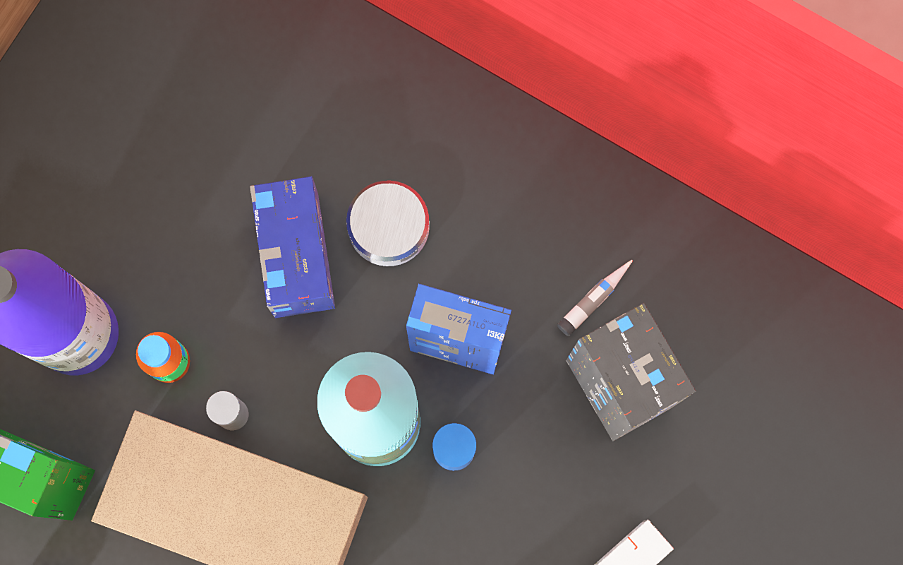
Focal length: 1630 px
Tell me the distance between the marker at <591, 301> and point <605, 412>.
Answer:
0.13 m
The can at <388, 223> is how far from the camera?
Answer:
1.67 m
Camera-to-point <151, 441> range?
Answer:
1.59 m
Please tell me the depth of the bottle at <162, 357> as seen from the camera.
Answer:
1.59 m
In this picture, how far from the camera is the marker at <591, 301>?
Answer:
1.68 m
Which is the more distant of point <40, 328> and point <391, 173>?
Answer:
point <391, 173>
